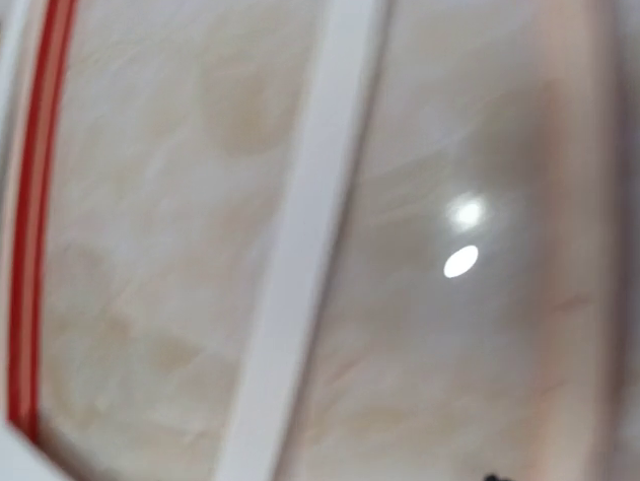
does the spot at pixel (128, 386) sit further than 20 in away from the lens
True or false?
false
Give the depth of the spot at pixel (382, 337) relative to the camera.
About 7.3 in from the camera.
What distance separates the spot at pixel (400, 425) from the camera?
Roughly 7.0 in.
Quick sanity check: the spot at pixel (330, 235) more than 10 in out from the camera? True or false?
false
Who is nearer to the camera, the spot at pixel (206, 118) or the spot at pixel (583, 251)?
The spot at pixel (583, 251) is in front.
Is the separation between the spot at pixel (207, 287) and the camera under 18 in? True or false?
true
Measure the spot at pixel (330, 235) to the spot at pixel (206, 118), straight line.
Best guess: 3.6 in.
